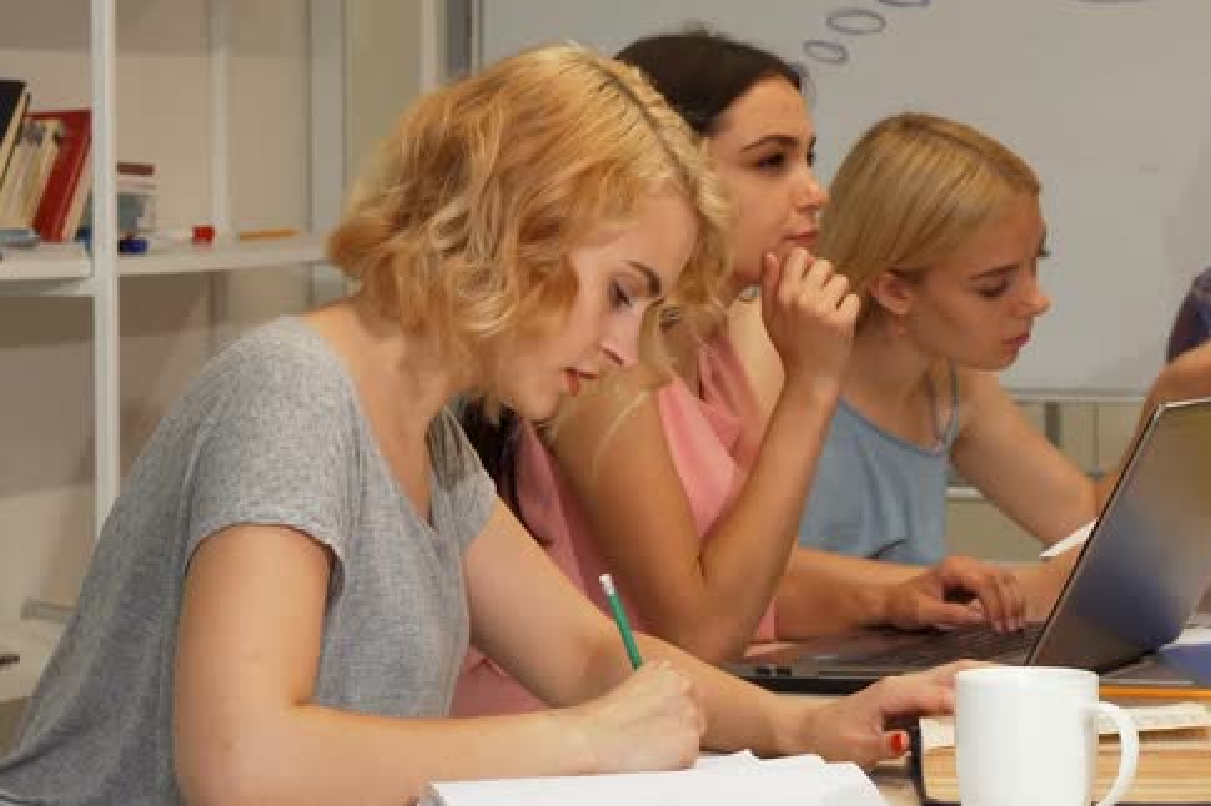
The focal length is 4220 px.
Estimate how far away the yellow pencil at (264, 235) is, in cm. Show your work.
Edge pixels: (237, 236), (299, 232)
Physical size parallel to the image plane ≈ 8.4 cm
Size in the image = √((299 - 237)² + (236 - 232)²) = 62 px
Depth = focal length · physical size / size in the image = 4220 · 8.4 / 62 = 571.7 cm
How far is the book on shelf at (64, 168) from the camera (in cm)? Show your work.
Edge pixels: (61, 110), (63, 241)
Physical size parallel to the image plane ≈ 14.6 cm
Size in the image = √((63 - 61)² + (241 - 110)²) = 131 px
Depth = focal length · physical size / size in the image = 4220 · 14.6 / 131 = 470.3 cm
